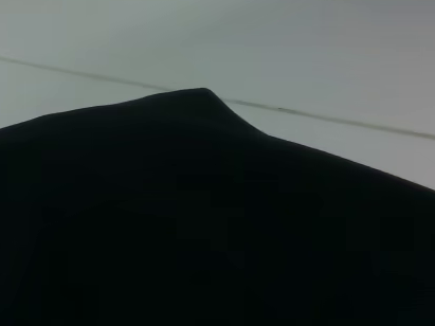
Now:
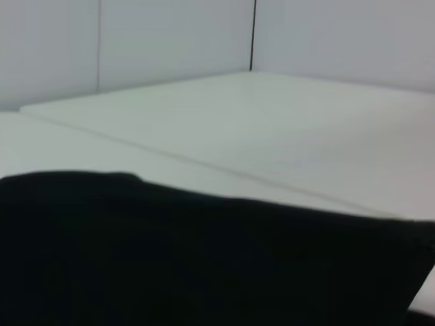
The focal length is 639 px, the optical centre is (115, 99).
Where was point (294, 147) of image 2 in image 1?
[157, 37]
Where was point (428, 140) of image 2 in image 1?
[293, 12]
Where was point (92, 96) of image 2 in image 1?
out of view
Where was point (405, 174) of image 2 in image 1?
[268, 52]
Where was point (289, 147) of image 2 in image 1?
[152, 38]
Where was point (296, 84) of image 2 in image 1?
out of view
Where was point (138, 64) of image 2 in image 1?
out of view
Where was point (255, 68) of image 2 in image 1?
out of view
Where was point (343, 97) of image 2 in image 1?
out of view
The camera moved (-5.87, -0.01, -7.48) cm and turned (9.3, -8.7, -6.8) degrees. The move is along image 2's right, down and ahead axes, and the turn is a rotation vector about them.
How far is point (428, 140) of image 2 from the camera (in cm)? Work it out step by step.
Match in image 1: (293, 12)
Lens distortion: too large to triangulate
Depth ≈ 78.1 cm
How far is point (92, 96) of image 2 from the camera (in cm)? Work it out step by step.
Match in image 1: out of view, so can't triangulate
Depth ≈ 105.4 cm
